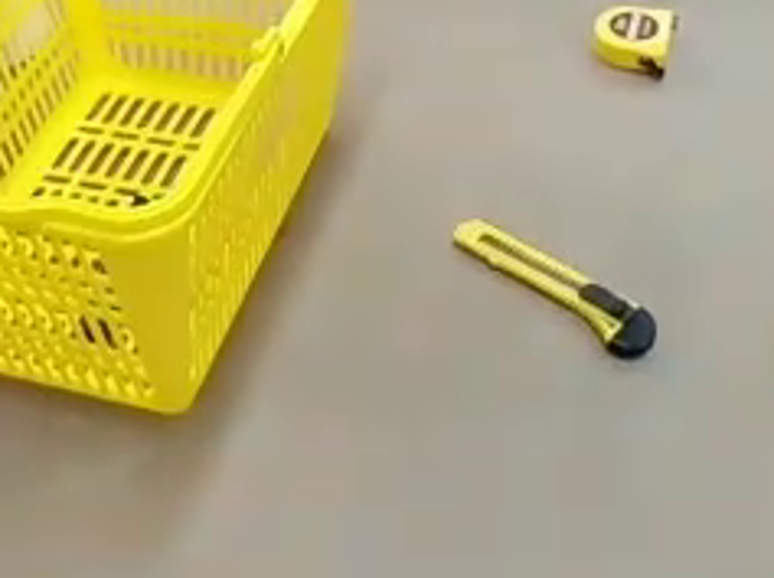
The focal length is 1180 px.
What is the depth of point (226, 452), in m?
0.637
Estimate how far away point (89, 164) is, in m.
0.773
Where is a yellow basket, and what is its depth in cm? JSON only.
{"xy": [50, 135], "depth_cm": 78.2}
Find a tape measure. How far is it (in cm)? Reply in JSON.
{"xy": [631, 37], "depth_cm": 86.1}
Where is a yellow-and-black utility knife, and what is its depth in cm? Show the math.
Location: (625, 324)
Edges: (456, 235), (650, 343)
Span in the image = √((650 − 456)² + (343 − 235)²) = 222 px
Physical span ≈ 14.1 cm
Distance = focal length × physical span ÷ span in the image = 1180 × 14.1 ÷ 222 = 74.9 cm
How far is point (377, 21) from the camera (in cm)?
89.7
